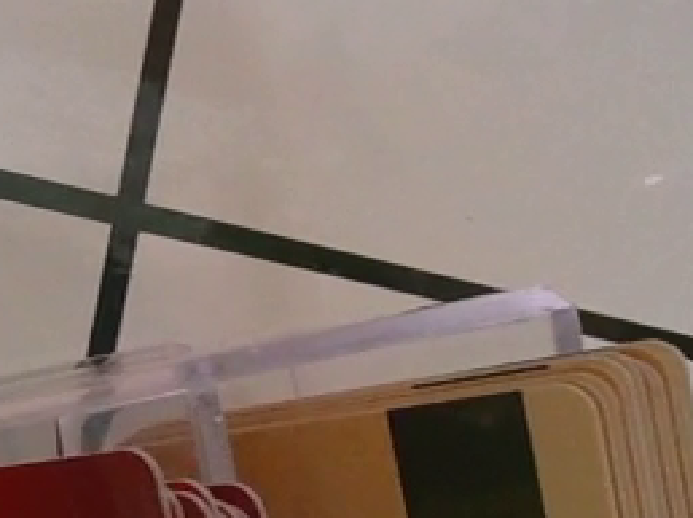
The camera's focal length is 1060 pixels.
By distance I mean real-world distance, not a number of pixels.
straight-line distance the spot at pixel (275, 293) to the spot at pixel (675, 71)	7.8 centimeters
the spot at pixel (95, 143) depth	14.9 centimeters
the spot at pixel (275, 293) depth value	15.5 centimeters
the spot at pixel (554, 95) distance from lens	17.6 centimeters
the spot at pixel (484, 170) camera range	17.0 centimeters
